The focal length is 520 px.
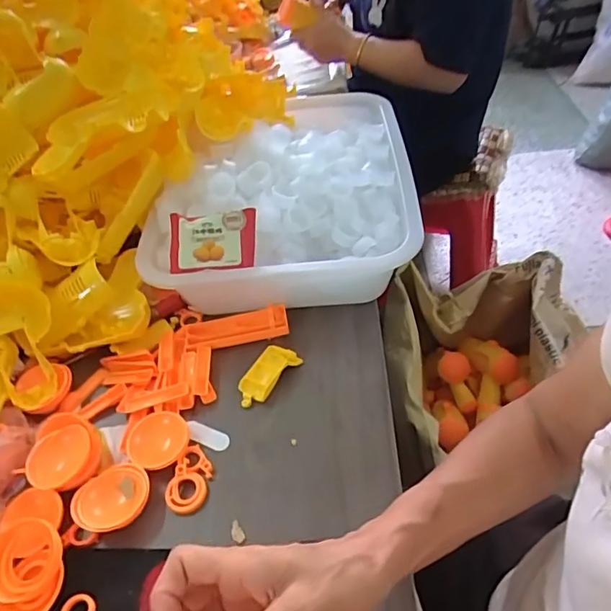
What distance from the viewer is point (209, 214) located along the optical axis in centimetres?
52.1

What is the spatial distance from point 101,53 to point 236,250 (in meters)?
0.311

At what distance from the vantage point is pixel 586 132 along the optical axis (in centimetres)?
220.5

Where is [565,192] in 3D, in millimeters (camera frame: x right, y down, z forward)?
(999, -436, 1984)

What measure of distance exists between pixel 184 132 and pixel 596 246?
5.093ft

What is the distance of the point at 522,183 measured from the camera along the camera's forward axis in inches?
82.66

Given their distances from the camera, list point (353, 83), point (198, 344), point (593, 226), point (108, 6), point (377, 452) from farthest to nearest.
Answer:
point (593, 226), point (353, 83), point (108, 6), point (198, 344), point (377, 452)

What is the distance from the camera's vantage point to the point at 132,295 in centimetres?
56.9

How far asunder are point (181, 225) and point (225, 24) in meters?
0.952

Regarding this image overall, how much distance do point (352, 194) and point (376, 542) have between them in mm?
381

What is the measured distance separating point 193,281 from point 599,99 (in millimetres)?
2536

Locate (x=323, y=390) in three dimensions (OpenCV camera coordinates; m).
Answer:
(0.017, 0.082, 0.496)

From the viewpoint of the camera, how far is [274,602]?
27.0 cm

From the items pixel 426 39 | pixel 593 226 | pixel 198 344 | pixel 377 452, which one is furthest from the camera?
pixel 593 226

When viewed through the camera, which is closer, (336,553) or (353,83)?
(336,553)

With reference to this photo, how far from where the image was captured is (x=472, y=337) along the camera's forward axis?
1.049m

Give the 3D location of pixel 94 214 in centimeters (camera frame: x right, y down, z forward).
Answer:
(-25.5, -11.0, 62.5)

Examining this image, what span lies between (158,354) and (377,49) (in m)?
0.773

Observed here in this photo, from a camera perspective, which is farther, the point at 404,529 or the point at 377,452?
the point at 377,452

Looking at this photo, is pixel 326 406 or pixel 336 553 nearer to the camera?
pixel 336 553

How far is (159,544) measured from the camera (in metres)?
0.415

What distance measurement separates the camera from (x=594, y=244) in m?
1.697

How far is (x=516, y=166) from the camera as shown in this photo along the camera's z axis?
86.73 inches
